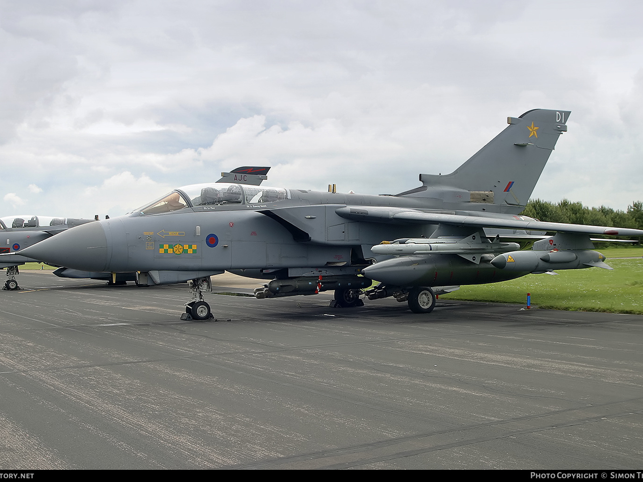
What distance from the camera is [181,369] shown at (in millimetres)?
7209

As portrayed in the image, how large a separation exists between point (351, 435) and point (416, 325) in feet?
24.3

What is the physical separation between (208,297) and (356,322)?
8139 mm

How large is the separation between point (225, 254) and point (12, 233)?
1583 cm

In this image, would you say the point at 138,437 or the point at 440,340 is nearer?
the point at 138,437

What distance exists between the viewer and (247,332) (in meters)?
10.6

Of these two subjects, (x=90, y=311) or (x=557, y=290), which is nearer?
(x=90, y=311)

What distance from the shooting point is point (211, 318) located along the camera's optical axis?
41.8 ft

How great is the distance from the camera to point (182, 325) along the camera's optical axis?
11770mm

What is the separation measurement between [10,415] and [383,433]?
3361 millimetres

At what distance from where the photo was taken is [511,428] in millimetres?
4693

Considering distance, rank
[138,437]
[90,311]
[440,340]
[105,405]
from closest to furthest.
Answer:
[138,437], [105,405], [440,340], [90,311]

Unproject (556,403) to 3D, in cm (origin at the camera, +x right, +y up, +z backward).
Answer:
(228, -158, -549)

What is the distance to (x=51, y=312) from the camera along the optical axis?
14.5 metres

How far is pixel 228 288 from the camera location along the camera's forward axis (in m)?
23.4

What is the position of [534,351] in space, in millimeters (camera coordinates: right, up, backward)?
(3175, -1648, -8457)

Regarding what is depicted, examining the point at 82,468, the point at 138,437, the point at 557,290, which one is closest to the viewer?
the point at 82,468

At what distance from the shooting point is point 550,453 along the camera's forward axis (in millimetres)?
4100

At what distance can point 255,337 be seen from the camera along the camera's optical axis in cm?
1006

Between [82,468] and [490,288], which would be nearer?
[82,468]

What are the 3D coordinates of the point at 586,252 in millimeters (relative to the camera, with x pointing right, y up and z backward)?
(6326, -286, -13539)

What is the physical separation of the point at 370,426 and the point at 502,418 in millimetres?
1207

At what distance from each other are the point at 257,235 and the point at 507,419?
28.3 feet
